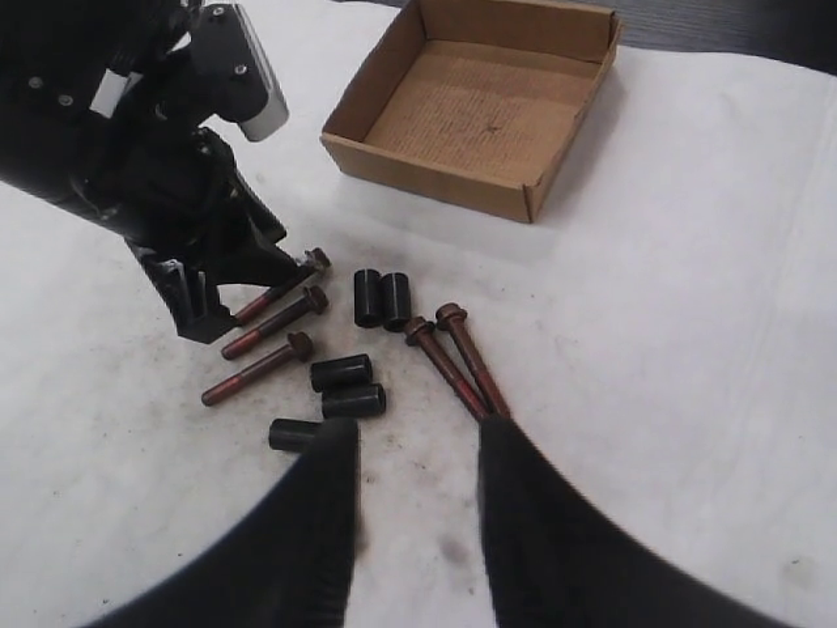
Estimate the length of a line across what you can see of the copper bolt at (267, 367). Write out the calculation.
Real span ≈ 7.2 cm
Edge pixels: (214, 404), (310, 339)
Apparent span = √((310 - 214)² + (404 - 339)²) = 116 px
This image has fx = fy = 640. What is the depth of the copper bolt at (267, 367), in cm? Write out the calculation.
Depth = focal length · real span / apparent span = 640 · 7.2 / 116 = 39.7 cm
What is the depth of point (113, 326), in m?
0.449
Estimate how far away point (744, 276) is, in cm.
36.1
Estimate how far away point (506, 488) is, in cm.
9.3
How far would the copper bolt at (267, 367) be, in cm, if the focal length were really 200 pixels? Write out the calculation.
Depth = focal length · real span / apparent span = 200 · 7.2 / 116 = 12.4 cm
